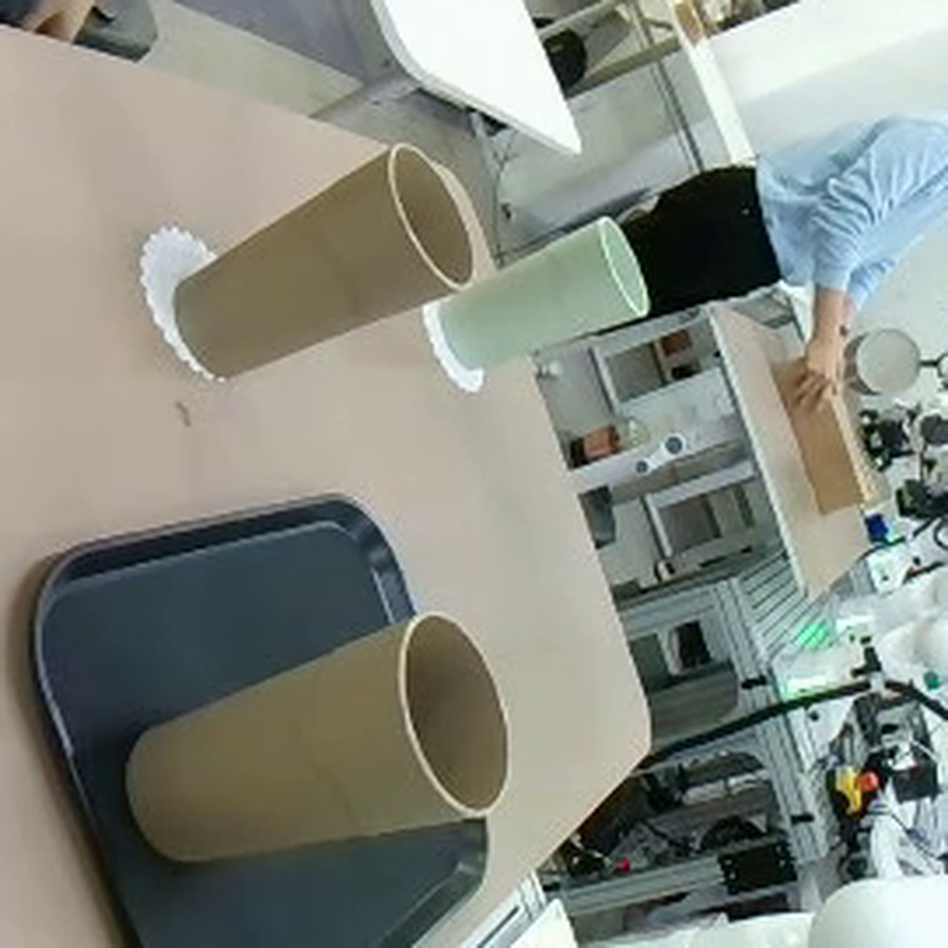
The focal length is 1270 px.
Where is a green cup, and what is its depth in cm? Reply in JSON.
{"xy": [575, 285], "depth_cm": 96.7}
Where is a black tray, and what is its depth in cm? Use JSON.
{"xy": [173, 617], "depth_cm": 61.9}
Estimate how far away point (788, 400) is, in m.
2.59
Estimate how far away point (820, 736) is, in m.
2.71
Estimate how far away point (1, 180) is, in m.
0.57
